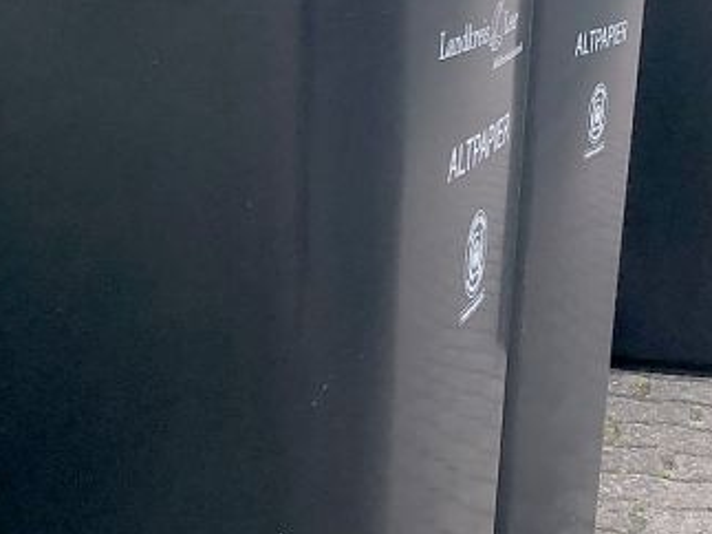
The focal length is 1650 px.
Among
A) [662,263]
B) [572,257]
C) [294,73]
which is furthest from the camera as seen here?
[662,263]

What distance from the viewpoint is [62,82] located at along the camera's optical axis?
69.7 inches

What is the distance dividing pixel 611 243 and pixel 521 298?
1.60 feet

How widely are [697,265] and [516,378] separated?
1.62m

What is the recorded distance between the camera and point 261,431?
1.83 meters

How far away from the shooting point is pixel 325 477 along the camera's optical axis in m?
1.86

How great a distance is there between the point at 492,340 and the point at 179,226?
0.65 metres

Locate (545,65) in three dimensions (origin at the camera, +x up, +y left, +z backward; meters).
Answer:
(0.33, -0.31, -2.69)

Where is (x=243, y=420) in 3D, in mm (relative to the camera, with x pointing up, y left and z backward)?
(-165, 119, -1826)

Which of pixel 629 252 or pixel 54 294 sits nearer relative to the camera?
pixel 54 294

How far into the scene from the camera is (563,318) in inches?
117

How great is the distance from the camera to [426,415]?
6.60 feet

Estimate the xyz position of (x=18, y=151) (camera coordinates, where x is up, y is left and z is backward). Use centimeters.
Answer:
(12, 36, -180)

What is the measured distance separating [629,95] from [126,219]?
1.62 metres

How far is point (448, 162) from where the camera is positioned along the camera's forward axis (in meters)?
1.94

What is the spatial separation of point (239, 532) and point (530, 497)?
3.92 feet

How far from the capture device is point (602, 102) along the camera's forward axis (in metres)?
3.01

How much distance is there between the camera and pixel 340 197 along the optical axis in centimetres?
177

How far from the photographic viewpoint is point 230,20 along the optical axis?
1706 millimetres

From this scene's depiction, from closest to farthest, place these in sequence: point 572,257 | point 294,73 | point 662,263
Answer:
point 294,73
point 572,257
point 662,263

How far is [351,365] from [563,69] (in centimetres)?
109

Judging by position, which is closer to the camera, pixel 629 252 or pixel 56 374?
pixel 56 374
